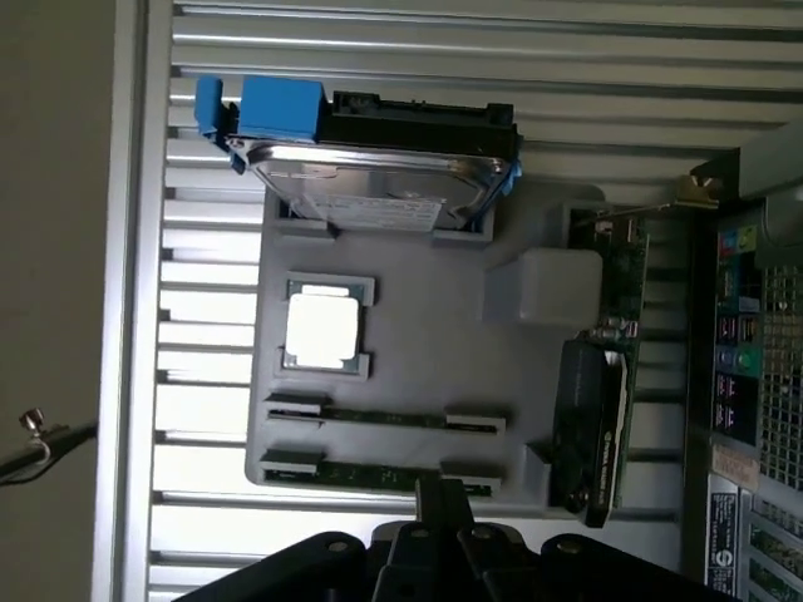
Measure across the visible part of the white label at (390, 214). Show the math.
Actual size ~ 6.3 cm
Edge pixels: (316, 211), (437, 216)
Size in the image = sqrt((437 - 316)**2 + (216 - 211)**2) = 121 px
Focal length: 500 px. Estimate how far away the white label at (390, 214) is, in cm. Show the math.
Depth = focal length * actual size / size in the image = 500 * 6.3 / 121 = 26.0 cm
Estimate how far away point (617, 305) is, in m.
0.248
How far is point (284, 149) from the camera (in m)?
0.170
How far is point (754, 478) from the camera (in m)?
0.267
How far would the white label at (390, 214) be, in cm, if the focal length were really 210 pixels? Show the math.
Depth = focal length * actual size / size in the image = 210 * 6.3 / 121 = 10.9 cm
